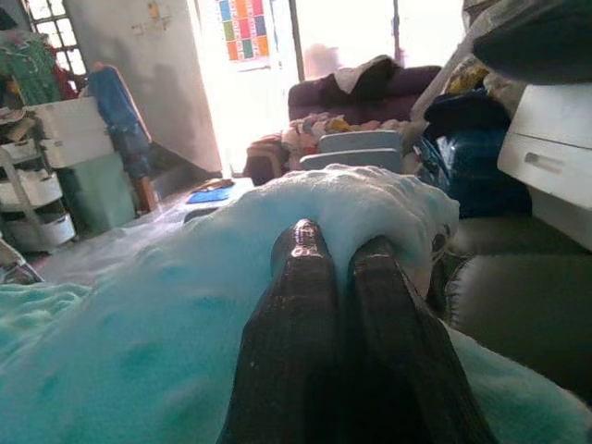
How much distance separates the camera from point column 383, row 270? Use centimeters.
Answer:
It's about 7.1 cm away.
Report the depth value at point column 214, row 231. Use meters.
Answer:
Approximately 0.127 m.
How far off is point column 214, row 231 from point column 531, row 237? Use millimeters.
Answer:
Roughly 848 mm in a straight line.
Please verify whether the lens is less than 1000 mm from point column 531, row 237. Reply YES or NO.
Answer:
YES
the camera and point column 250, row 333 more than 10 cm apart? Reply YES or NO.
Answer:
NO
